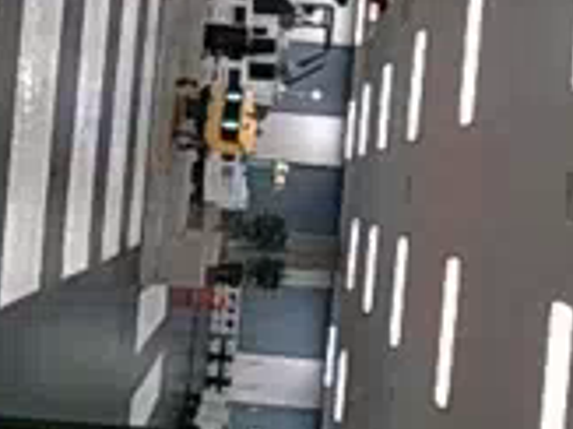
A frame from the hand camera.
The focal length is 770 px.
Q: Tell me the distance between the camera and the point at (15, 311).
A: ~3.23 m
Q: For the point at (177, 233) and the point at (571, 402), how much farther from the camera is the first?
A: ~3.73 m
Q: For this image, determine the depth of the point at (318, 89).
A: ~12.37 m
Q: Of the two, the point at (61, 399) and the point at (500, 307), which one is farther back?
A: the point at (500, 307)
